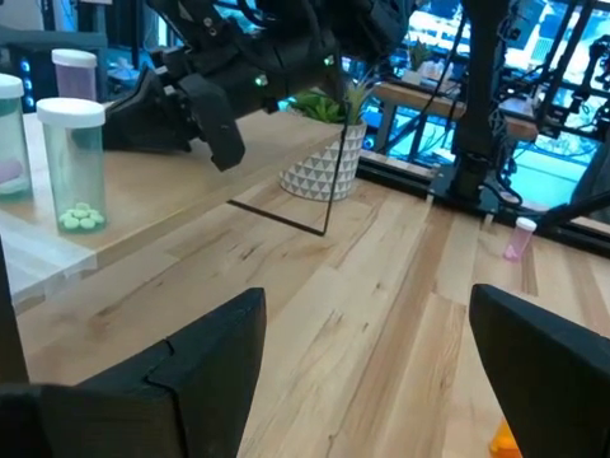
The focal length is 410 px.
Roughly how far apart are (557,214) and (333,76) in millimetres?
542

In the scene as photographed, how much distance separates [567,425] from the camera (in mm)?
66

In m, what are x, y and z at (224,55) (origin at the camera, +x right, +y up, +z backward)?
(-0.057, 0.123, -0.296)

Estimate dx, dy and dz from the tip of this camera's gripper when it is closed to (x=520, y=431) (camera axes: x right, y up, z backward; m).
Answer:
(0.027, -0.021, 0.028)

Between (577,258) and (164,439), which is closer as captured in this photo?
(164,439)

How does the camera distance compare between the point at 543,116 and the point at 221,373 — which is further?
the point at 543,116

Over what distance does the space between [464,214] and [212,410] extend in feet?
2.34

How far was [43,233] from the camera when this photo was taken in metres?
0.21

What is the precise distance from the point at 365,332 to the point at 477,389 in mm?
114

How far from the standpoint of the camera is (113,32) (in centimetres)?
364.3

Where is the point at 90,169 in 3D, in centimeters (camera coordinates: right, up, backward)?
(-10.4, 2.9, -20.6)

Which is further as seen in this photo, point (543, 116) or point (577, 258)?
point (543, 116)

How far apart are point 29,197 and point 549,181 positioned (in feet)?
12.10

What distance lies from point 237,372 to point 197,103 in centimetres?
19.7

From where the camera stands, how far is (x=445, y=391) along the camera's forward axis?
0.35 meters

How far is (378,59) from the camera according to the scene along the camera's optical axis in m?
0.35

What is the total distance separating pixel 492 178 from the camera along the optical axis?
0.74m

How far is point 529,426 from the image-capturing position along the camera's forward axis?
0.08 metres

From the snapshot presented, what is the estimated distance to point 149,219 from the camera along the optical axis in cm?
23.8

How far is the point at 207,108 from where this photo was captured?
0.25m

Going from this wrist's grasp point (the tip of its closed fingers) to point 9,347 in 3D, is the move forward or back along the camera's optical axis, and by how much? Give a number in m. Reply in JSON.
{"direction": "forward", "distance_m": 0.057}

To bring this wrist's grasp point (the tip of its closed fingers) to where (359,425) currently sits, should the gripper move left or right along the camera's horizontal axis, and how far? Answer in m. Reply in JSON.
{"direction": "right", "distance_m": 0.025}

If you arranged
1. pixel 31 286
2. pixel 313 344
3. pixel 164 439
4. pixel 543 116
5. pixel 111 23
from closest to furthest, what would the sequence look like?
pixel 164 439, pixel 31 286, pixel 313 344, pixel 543 116, pixel 111 23

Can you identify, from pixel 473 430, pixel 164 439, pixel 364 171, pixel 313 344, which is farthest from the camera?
pixel 364 171

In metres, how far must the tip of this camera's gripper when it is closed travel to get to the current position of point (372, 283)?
0.38

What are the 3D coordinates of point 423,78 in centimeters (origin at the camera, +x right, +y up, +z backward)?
(60.6, 76.6, -206.5)

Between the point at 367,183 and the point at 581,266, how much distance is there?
0.38m
